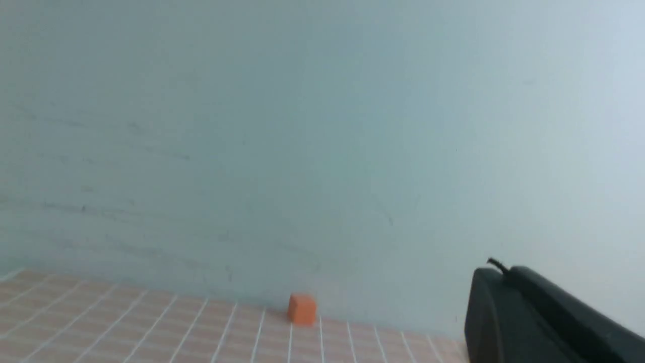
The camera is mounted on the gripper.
Q: Would the point at column 564, row 329 be more than 6.8 inches from the camera in this shot?
A: Nope
Q: Which has the lower depth value, the point at column 100, row 334 or the point at column 430, row 87? Reply in plain English.
A: It's the point at column 100, row 334.
Q: From the camera, how far is the point at column 241, row 42? Reply in plain English.
A: 26.1 inches.
Q: the depth at the point at column 287, row 310? Reply in plain English.
A: Somewhere near 29.0 inches.
Q: For this image, determine the depth of the point at column 321, row 145. Reply in plain English.
A: Roughly 27.5 inches from the viewpoint.
Q: How far off is the point at column 188, row 306 from whoever took this picture? Reply in plain English.
A: Looks like 27.5 inches.
